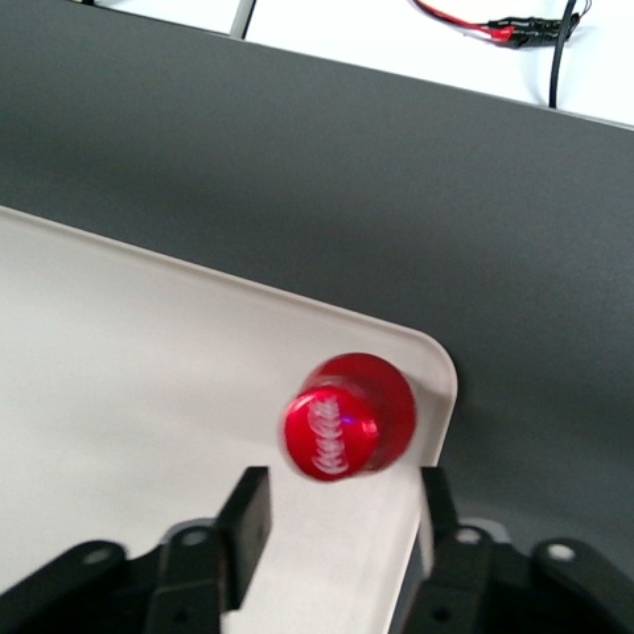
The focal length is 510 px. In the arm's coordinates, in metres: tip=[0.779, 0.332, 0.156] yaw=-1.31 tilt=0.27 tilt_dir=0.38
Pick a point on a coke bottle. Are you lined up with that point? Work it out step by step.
Coke bottle: pixel (348, 431)
Where the gripper would land: (365, 438)
Error right in the image ≈ 0.004 m
Error up in the image ≈ 0.020 m
Image right, in the arm's axes = (cos(yaw), sin(yaw)) = (cos(-1.31), sin(-1.31)) = (0.258, -0.966)
Image up, in the arm's axes = (-sin(yaw), cos(yaw)) = (0.966, 0.258)
Move = error right * image right + error up * image up = 0.004 * (0.258, -0.966) + 0.020 * (0.966, 0.258) = (0.020, 0.001) m
New position = tip + move = (0.779, 0.332) + (0.020, 0.001) = (0.799, 0.333) m
Distance to move = sqrt(0.020^2 + 0.001^2) = 0.02002 m
Lined up (within 0.02 m)? 0.02002 >= 0.02, so no
